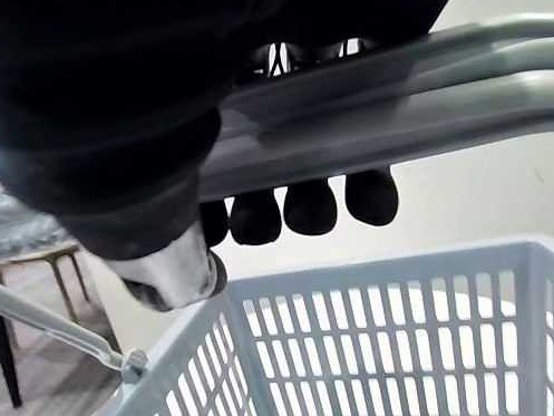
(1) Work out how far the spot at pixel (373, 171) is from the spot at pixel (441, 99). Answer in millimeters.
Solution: 35 millimeters
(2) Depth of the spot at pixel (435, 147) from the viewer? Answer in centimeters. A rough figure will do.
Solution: 9 centimeters
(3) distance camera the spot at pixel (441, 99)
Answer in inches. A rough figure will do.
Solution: 3 inches
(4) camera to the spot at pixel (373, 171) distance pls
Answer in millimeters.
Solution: 110 millimeters
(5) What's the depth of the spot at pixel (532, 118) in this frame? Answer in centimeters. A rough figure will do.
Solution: 8 centimeters
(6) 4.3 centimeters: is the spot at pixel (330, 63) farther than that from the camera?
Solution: Yes
